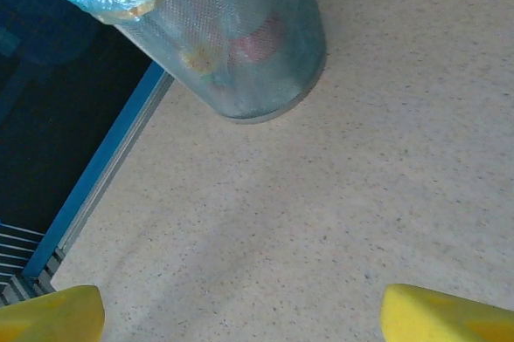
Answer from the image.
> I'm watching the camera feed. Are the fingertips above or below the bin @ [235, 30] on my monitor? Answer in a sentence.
In the 2D image, the fingertips are below the bin @ [235, 30].
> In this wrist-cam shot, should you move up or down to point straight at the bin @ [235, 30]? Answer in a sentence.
For pointing at the bin @ [235, 30], the required shift in the wrist image is up.
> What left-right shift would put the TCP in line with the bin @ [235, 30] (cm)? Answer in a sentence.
To line the gripper up with the bin @ [235, 30], it needs to move 0.3 cm to the left.
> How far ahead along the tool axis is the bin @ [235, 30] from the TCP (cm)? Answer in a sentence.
The forward offset of the bin @ [235, 30] from the gripper's fingertips along the gripper's pointing direction is 31.6 cm.
